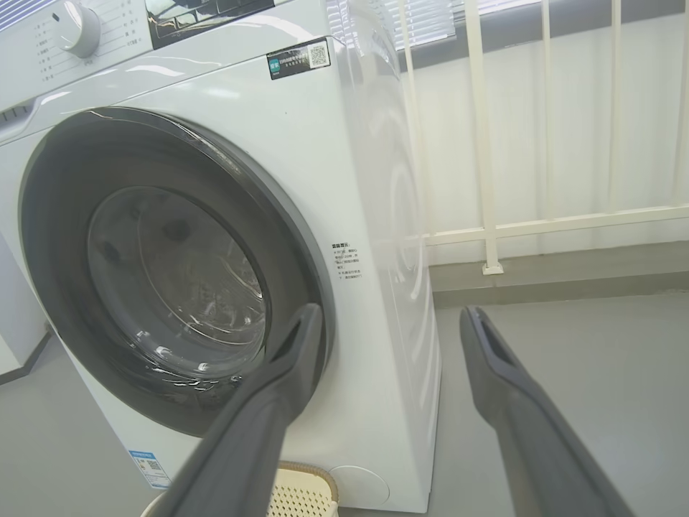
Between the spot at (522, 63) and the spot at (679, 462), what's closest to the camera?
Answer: the spot at (679, 462)
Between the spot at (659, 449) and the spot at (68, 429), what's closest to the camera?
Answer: the spot at (659, 449)
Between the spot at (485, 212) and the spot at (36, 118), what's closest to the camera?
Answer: the spot at (36, 118)
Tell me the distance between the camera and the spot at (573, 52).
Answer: roughly 106.3 centimeters
